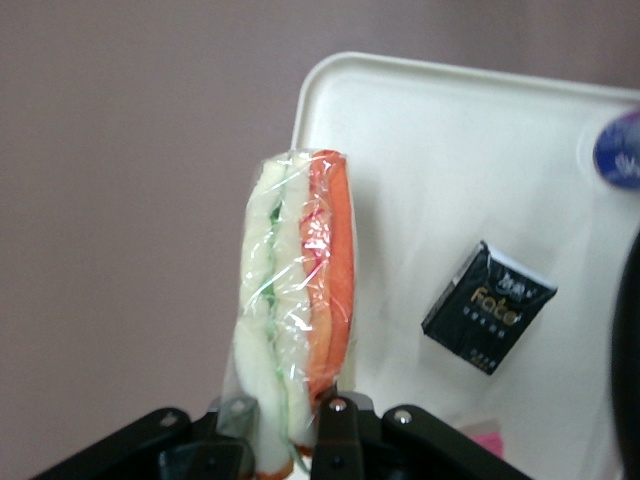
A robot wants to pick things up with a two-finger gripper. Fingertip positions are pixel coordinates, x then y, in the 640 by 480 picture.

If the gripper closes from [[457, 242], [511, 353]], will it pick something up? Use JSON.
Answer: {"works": true}

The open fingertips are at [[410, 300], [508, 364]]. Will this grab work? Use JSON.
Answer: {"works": true}

